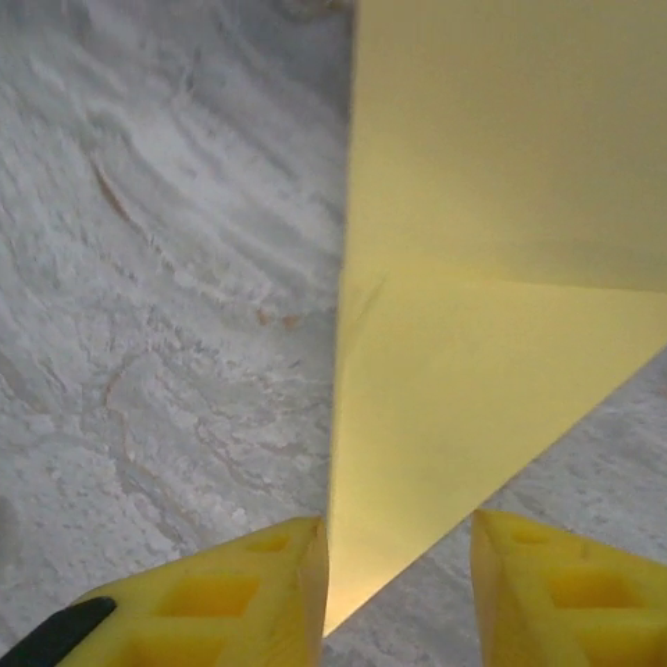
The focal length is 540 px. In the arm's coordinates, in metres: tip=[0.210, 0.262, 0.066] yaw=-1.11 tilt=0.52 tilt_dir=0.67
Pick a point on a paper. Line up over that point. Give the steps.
Paper: at (539, 145)
Where the gripper would land: (421, 483)
Error right in the picture ≈ 0.031 m
Error up in the picture ≈ 0.083 m
Picture right, in the arm's axes = (cos(yaw), sin(yaw)) = (cos(-1.11), sin(-1.11)) = (0.445, -0.896)
Picture up, in the arm's axes = (-sin(yaw), cos(yaw)) = (0.896, 0.445)
Move = error right × picture right + error up × picture up = 0.031 × (0.445, -0.896) + 0.083 × (0.896, 0.445) = (0.088, 0.009) m
Goal = tip + move = (0.210, 0.262) + (0.088, 0.009) = (0.298, 0.271) m
Distance to move = √(0.088² + 0.009²) = 0.088 m
Lined up to begin with (within 0.02 m)? 0.088 ≥ 0.02, so no
